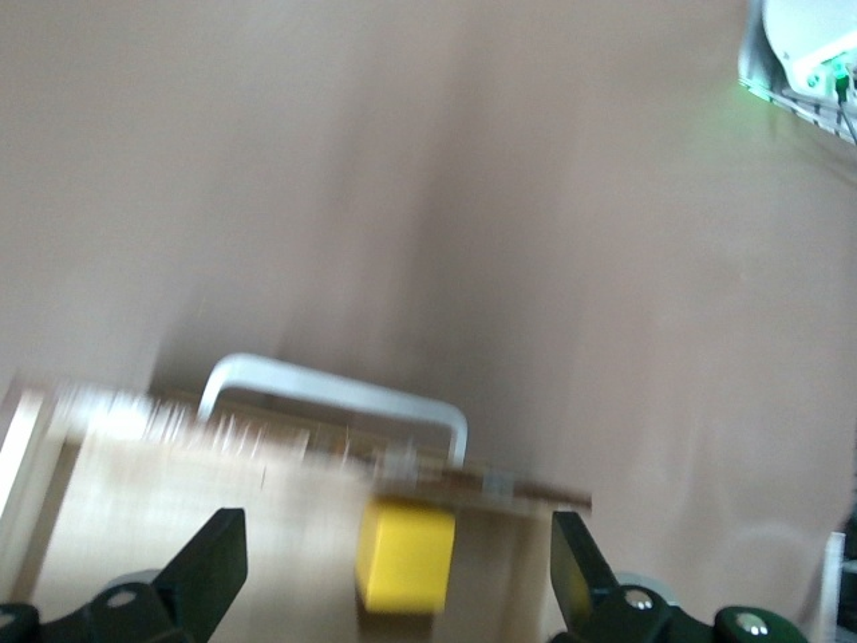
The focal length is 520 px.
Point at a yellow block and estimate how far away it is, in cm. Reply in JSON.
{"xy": [403, 557], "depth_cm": 35.9}
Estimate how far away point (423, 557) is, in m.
0.364
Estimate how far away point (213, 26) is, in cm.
46.0
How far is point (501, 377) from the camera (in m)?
0.527
